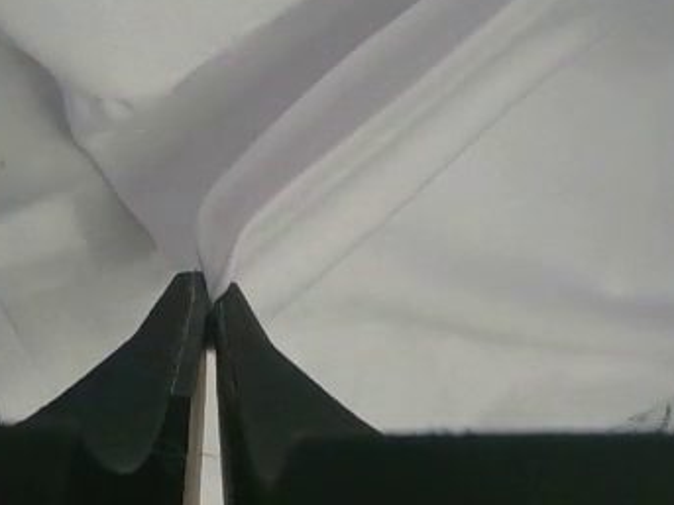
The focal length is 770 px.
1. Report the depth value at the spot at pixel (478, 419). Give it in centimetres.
32.6 centimetres.
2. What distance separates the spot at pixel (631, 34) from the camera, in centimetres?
23.1 centimetres.
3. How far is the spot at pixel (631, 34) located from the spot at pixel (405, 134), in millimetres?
92 millimetres.
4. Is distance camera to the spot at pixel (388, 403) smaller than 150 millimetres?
No.
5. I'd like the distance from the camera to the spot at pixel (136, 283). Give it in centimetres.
19.1 centimetres.
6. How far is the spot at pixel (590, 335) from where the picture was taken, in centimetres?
32.6 centimetres.
